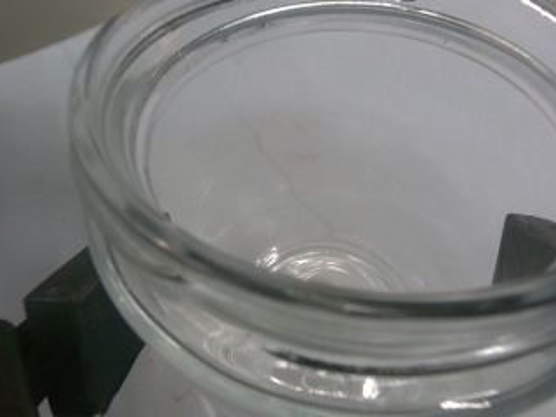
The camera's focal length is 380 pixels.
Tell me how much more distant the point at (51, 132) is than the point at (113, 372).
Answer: About 21.6 cm
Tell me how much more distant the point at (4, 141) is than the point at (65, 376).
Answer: About 22.0 cm
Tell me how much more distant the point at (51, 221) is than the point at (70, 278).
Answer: About 17.0 cm
